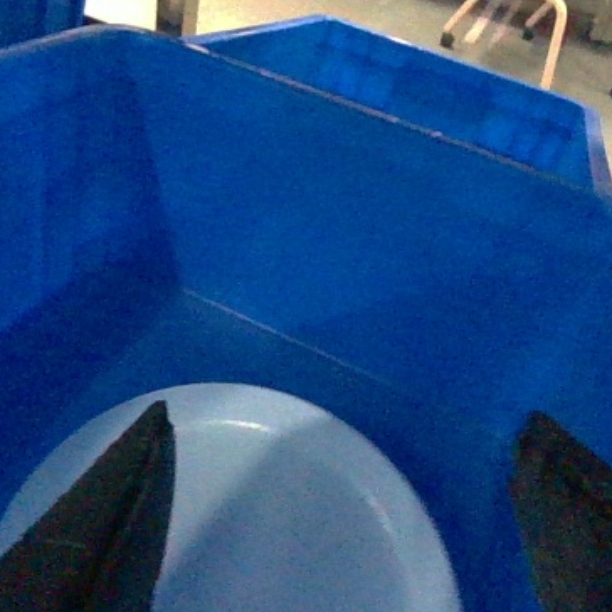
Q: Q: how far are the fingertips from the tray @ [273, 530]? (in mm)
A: Approximately 244mm
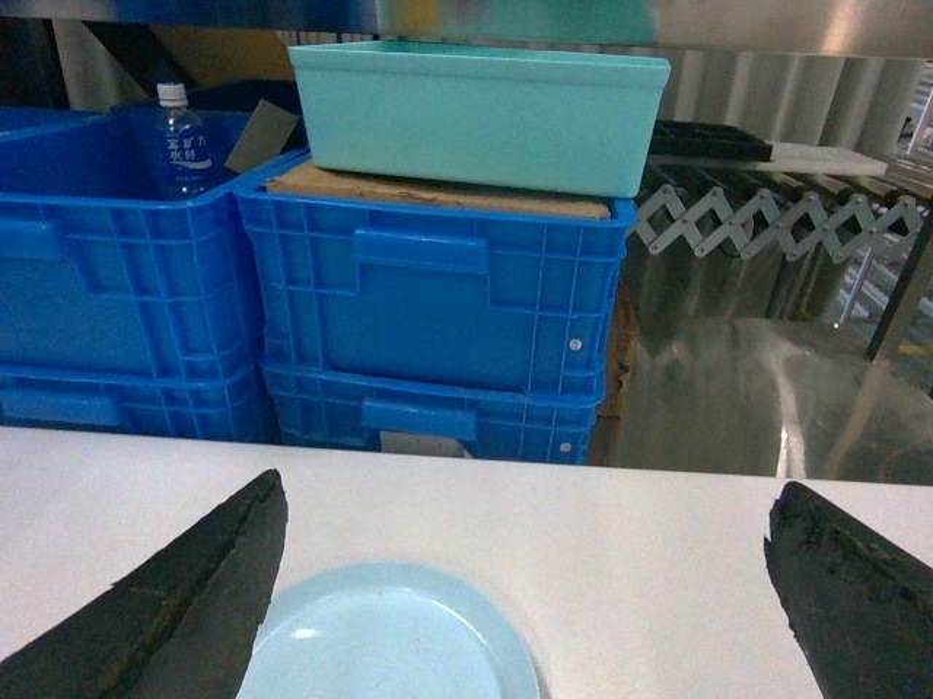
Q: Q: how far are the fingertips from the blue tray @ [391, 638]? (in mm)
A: Approximately 298mm
